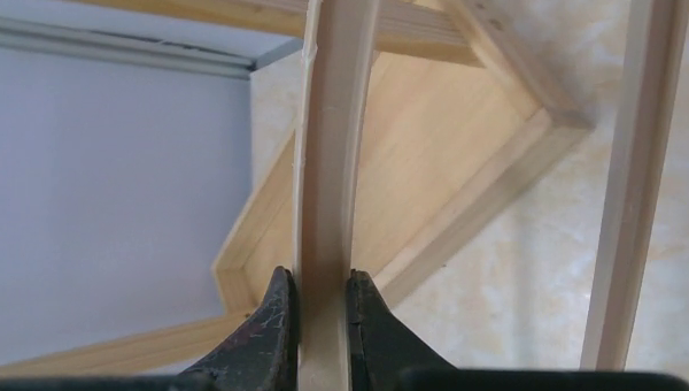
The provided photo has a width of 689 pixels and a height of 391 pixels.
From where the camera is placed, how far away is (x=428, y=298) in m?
0.482

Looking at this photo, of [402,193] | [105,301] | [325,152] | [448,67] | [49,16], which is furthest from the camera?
[105,301]

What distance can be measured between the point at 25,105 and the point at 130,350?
1.141 ft

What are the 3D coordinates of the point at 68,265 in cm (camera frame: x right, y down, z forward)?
(-37.5, 9.4, 66.9)

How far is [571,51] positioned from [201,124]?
0.582 metres

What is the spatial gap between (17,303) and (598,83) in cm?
69.8

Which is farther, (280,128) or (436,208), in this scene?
(280,128)

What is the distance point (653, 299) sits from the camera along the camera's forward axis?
12.56 inches

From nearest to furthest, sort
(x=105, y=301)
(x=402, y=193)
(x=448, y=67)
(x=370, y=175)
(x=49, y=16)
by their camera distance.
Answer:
(x=448, y=67) → (x=402, y=193) → (x=370, y=175) → (x=49, y=16) → (x=105, y=301)

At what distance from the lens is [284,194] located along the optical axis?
679 millimetres

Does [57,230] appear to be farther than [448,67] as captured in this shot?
Yes

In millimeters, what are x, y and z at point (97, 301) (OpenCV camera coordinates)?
(-346, 149, 689)

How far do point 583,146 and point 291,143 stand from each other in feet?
1.116

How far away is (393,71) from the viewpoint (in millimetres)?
512

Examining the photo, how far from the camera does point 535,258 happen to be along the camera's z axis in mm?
389

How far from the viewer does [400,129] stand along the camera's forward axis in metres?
0.505

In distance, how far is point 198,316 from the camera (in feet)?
2.548

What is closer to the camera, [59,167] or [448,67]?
[448,67]

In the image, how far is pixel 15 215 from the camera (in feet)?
2.085

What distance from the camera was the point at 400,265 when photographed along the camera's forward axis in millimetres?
437

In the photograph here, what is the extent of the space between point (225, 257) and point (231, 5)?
22.23 inches

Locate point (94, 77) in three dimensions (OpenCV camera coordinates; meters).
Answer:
(-0.352, -0.166, 0.702)

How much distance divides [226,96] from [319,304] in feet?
2.443
